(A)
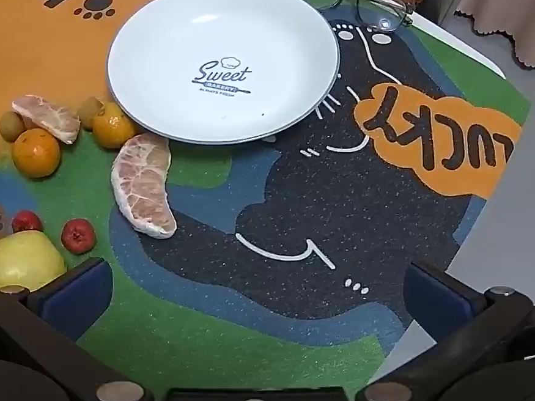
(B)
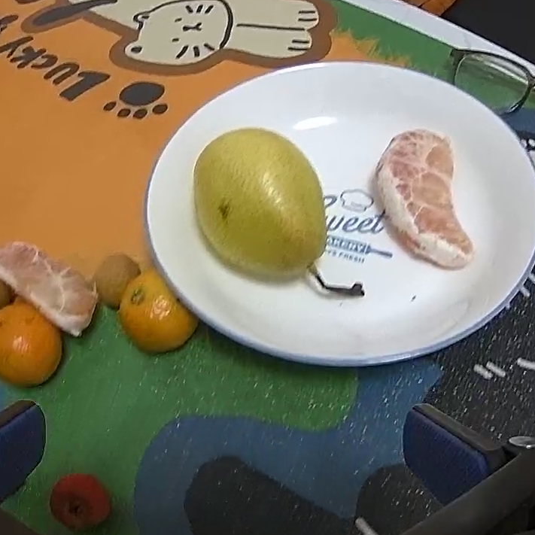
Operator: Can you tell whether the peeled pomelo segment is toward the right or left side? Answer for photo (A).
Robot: left
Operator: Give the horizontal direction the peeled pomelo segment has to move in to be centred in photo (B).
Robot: left
